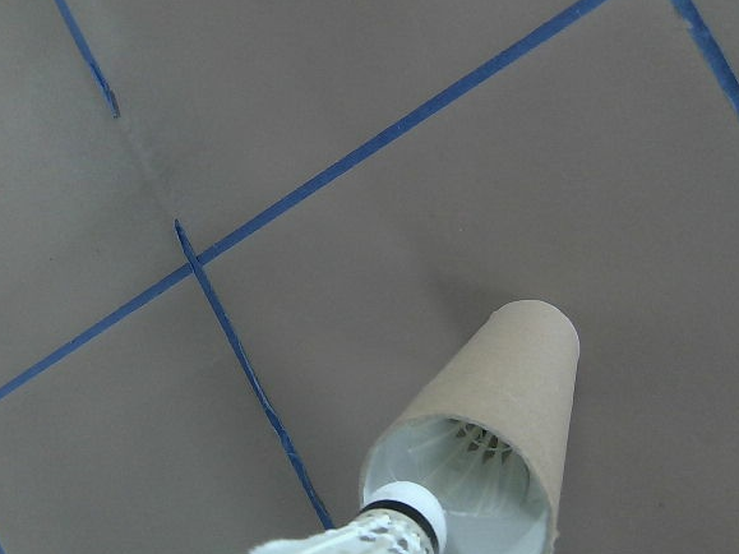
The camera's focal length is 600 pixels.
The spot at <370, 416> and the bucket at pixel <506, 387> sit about 10in from each other.
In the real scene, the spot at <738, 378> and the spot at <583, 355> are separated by 4in, point to point.
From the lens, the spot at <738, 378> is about 15in away.
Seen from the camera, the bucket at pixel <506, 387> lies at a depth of 9in.
